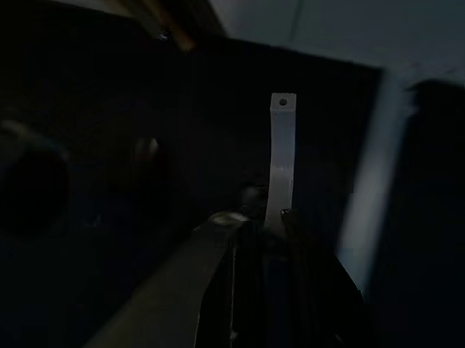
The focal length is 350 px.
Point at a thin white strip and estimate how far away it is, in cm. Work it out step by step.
Pixel: (362, 222)
Edge pixels: (357, 177), (391, 186)
Size in pixels = sqrt((391 - 357)^2 + (186 - 177)^2) = 35 px
Real size ≈ 5.5 cm
Distance from the camera = focal length * real size / size in pixels = 350 * 5.5 / 35 = 55.0 cm
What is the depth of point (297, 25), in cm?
60.0
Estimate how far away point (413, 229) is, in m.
0.56
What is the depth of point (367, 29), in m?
0.58
